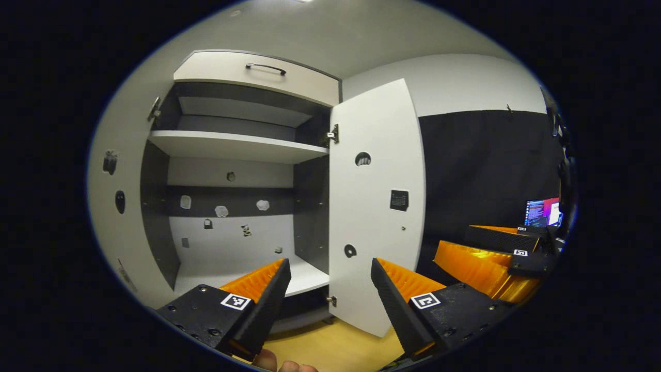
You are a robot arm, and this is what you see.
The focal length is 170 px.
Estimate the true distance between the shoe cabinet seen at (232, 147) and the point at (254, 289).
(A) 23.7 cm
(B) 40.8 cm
B
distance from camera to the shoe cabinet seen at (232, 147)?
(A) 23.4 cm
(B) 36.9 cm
B
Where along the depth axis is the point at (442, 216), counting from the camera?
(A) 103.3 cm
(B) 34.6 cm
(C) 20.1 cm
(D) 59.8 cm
A
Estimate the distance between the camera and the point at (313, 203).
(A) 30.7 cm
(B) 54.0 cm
B
